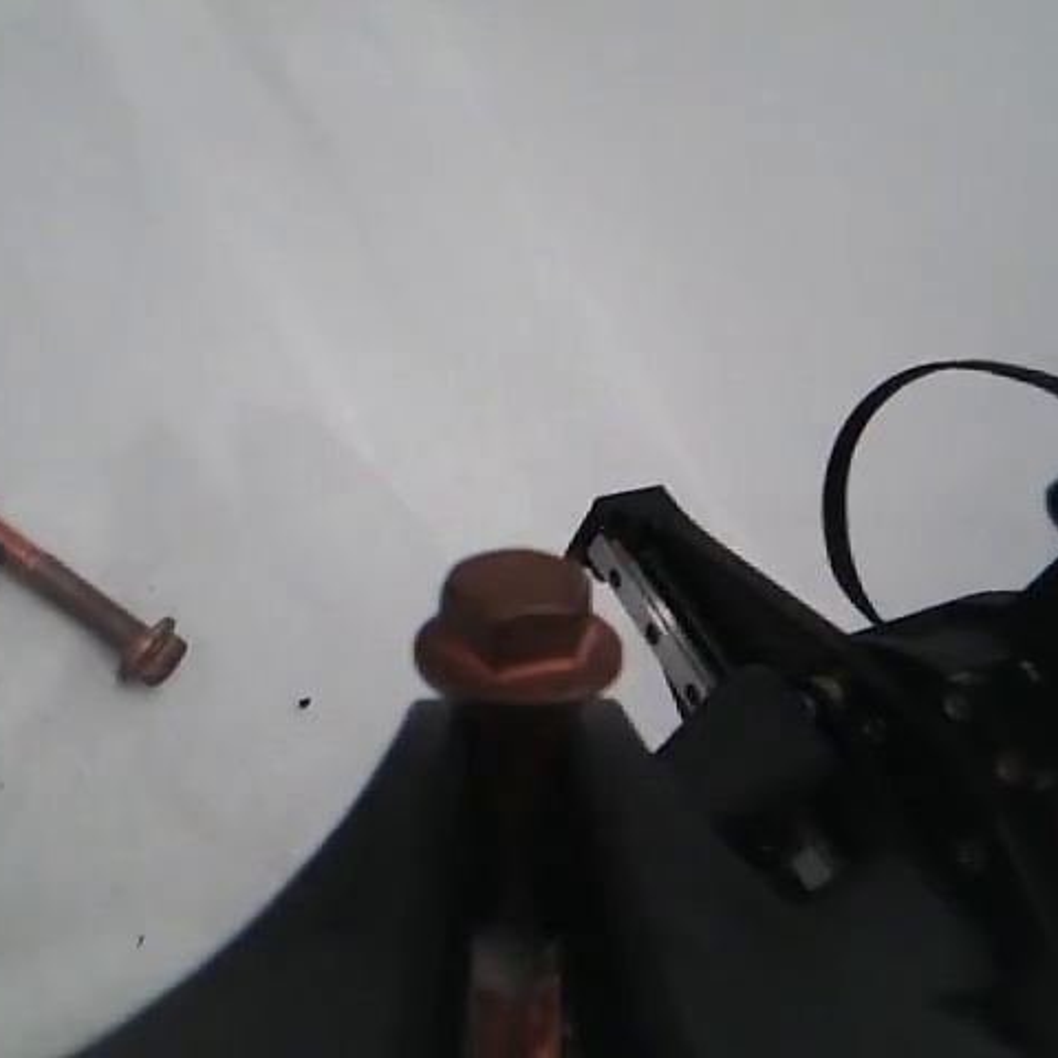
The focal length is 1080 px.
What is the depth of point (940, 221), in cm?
65.9
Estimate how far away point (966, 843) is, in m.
0.18
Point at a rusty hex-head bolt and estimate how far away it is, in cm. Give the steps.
Pixel: (514, 638)
Opposite edges: (424, 627), (609, 627)
Size in pixels = 609 − 424 = 185 px
True size ≈ 1.9 cm
Depth = focal length × true size / size in pixels = 1080 × 1.9 / 185 = 11.1 cm
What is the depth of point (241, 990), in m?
0.07
